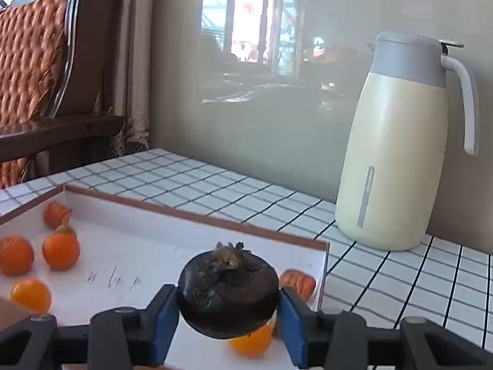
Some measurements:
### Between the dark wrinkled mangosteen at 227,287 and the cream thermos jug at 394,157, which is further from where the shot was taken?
The cream thermos jug

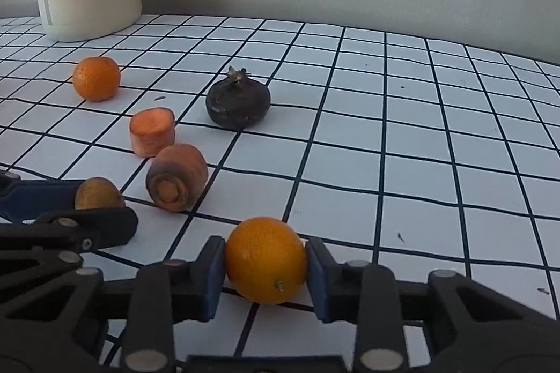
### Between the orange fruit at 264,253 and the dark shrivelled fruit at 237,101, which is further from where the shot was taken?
The dark shrivelled fruit

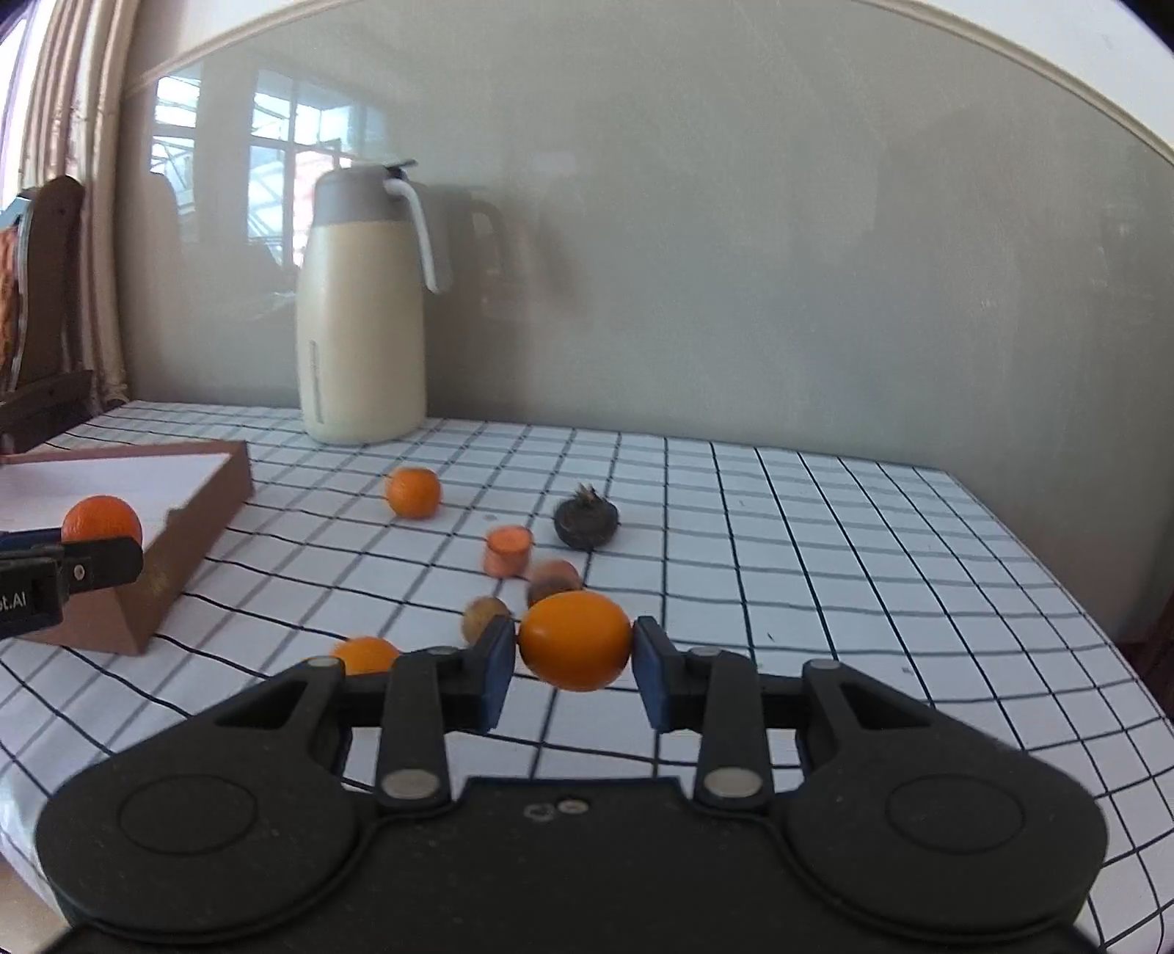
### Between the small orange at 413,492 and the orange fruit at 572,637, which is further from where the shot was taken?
The small orange

